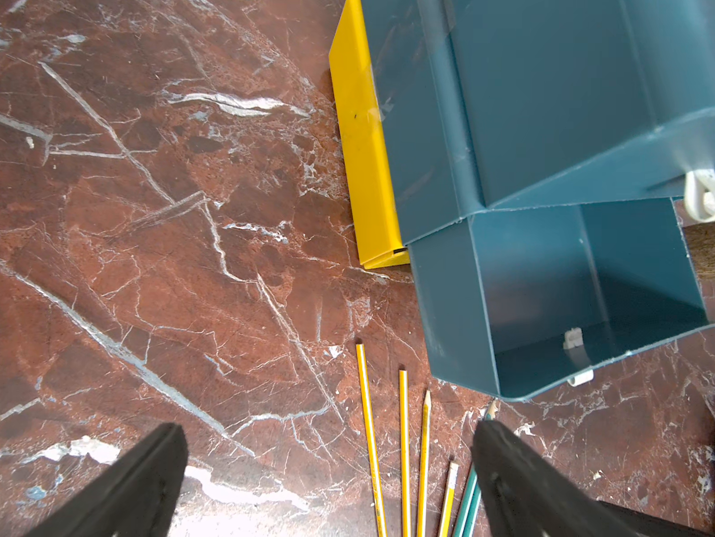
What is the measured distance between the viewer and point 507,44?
0.429 feet

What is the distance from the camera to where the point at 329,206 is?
28.7 centimetres

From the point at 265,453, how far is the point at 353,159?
24.2 centimetres

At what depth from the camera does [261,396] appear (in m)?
0.239

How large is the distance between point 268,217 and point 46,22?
227 millimetres

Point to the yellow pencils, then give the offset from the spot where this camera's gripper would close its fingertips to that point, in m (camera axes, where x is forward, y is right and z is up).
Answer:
[367,419], offset (0.171, 0.017, -0.073)

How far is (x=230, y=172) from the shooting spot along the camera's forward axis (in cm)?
25.6

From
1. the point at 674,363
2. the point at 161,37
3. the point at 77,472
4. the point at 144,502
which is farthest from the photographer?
the point at 674,363

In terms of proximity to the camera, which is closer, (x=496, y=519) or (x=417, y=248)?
(x=496, y=519)

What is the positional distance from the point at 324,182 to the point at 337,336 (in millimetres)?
137

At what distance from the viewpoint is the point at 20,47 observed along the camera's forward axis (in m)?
0.208

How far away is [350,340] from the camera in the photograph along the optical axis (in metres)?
0.275

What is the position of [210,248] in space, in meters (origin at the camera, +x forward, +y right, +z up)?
(0.240, -0.123, 0.016)

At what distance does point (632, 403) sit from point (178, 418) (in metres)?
0.504

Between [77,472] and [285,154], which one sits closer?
[77,472]

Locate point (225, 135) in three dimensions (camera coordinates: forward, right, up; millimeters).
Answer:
(258, -120, 111)

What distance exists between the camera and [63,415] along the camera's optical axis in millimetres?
187

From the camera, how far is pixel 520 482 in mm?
76

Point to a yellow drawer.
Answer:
[365, 162]
